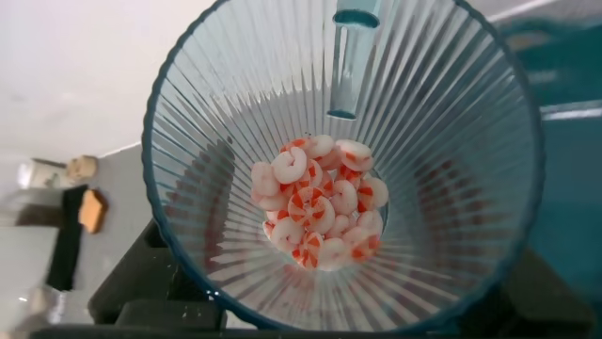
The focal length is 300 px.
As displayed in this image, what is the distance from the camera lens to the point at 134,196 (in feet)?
2.278

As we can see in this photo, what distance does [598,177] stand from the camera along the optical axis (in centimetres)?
23.2

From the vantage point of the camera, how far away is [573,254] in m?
0.231

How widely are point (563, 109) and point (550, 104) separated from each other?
0.011m

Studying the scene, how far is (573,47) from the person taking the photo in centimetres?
20.1

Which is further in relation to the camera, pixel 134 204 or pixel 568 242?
pixel 134 204

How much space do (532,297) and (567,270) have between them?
23.2cm

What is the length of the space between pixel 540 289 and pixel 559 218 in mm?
234

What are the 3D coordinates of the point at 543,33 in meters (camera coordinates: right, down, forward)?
(0.170, -0.092, 0.206)

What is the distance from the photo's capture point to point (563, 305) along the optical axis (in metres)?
0.063

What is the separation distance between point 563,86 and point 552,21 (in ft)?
0.174

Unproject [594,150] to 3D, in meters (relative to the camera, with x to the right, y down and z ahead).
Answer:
(0.234, -0.014, 0.235)

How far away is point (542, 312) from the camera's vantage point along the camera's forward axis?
0.207ft

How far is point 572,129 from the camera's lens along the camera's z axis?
0.244 metres

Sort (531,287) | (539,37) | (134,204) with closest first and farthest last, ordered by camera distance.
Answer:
(531,287) → (539,37) → (134,204)

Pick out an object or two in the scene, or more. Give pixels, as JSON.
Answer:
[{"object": "cup", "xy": [451, 104]}]

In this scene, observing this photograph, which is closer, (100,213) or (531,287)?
(531,287)

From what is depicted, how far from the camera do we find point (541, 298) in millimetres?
65
